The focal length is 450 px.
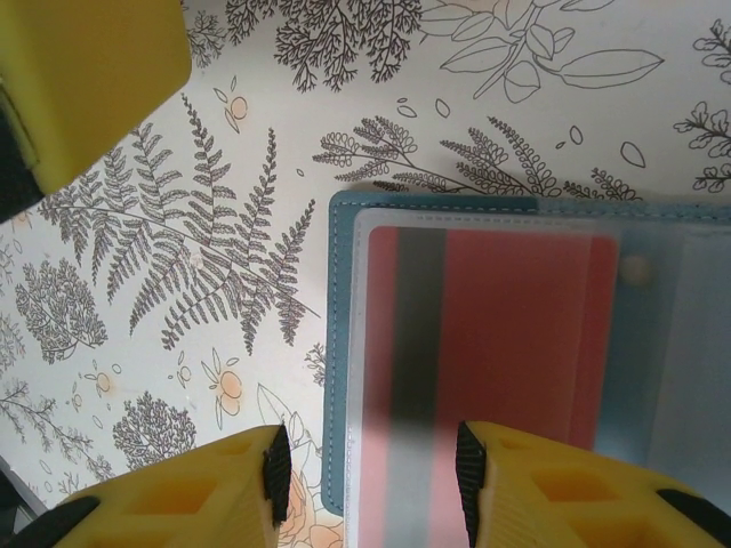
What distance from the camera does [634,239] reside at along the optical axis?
0.100 metres

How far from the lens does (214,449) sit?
7.7 centimetres

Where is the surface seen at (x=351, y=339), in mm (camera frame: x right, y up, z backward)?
(-5, -19, -131)

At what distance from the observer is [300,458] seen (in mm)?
157

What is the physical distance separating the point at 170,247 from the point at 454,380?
0.122 meters

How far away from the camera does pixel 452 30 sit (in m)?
0.116

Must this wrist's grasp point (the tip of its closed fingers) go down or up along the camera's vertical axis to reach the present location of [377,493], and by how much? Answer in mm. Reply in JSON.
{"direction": "down", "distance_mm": 28}

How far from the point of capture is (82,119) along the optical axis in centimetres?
6.1

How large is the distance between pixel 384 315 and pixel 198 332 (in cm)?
8.9

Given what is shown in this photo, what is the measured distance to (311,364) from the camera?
0.491 feet

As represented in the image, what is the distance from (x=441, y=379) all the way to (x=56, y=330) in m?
0.203

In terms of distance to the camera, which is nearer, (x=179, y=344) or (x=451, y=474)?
(x=451, y=474)

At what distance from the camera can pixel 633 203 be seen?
0.334ft

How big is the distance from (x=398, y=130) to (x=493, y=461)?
3.56 inches

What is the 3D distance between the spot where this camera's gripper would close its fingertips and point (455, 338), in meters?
0.034

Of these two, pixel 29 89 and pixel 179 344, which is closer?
pixel 29 89

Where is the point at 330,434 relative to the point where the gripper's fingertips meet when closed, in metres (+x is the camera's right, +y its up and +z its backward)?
(-0.014, -0.017, -0.052)

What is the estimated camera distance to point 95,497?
0.207 feet

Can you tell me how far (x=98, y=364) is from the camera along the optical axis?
0.676 ft

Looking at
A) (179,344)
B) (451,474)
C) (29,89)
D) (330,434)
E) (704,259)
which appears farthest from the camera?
(179,344)

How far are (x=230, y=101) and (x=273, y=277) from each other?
0.205 ft

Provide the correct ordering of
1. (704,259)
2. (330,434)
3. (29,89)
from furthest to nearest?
1. (330,434)
2. (704,259)
3. (29,89)

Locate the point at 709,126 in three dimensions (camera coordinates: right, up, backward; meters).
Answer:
(0.073, 0.031, -0.094)

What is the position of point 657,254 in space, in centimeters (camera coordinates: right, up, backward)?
(6.5, 0.4, -9.9)

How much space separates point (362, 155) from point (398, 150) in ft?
0.037

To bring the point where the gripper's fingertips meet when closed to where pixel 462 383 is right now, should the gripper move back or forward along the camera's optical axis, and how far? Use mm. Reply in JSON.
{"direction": "forward", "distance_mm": 20}

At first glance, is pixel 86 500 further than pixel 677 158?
No
